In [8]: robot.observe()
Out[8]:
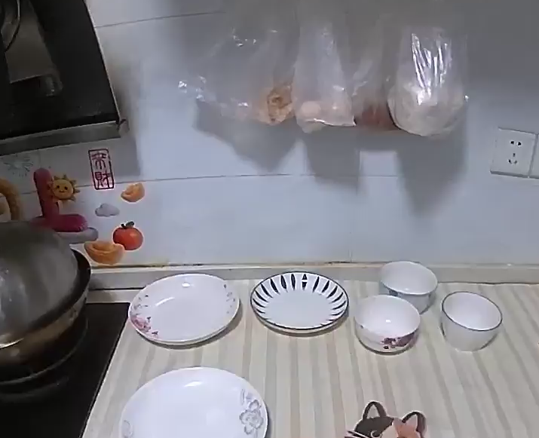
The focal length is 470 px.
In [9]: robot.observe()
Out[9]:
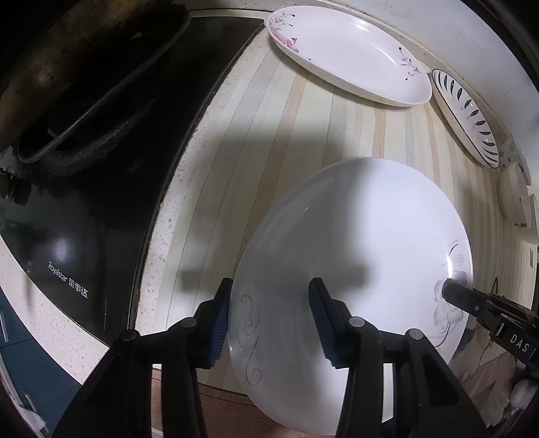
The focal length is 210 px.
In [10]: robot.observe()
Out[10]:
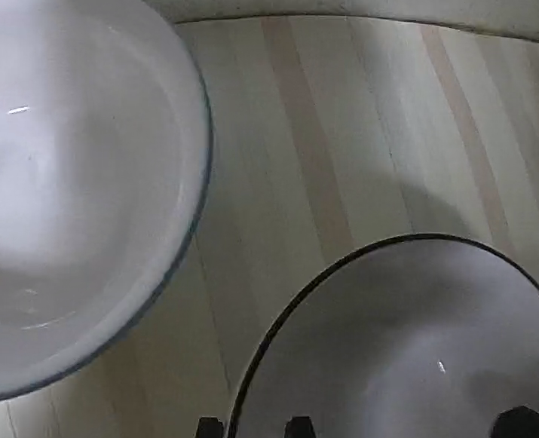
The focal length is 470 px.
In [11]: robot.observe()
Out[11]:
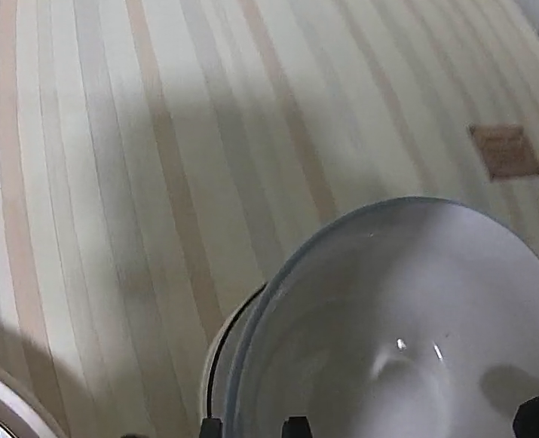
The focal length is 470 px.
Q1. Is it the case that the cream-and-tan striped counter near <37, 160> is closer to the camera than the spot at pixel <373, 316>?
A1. no

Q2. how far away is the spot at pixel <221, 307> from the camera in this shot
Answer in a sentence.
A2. The spot at pixel <221, 307> sits about 222 millimetres away.

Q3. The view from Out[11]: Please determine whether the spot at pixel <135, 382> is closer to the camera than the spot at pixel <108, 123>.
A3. yes

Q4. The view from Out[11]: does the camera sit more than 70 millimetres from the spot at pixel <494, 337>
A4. yes

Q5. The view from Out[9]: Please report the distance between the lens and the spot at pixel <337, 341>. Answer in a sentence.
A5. The spot at pixel <337, 341> sits about 69 millimetres away.

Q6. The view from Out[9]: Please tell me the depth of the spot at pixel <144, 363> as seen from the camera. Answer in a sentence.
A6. I'd estimate 54 millimetres.

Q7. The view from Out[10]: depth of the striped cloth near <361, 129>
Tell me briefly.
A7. Around 183 millimetres.

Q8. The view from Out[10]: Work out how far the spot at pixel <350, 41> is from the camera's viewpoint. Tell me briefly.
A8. 194 millimetres.

